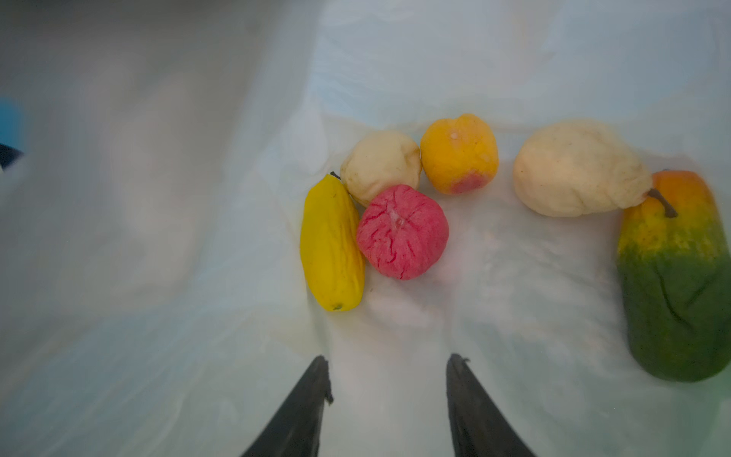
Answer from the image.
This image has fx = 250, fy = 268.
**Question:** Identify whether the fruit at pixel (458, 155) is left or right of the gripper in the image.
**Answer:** right

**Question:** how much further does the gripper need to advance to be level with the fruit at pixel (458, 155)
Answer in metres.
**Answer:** 0.141

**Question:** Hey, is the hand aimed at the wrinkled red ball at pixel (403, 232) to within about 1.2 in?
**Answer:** Yep

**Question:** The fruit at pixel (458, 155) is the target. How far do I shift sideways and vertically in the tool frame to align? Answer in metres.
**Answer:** right: 0.060 / up: 0.040

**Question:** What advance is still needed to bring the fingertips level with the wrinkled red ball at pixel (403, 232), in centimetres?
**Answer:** 9.6

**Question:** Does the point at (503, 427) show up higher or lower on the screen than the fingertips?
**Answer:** Lower

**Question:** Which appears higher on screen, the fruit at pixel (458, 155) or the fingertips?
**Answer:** The fruit at pixel (458, 155)

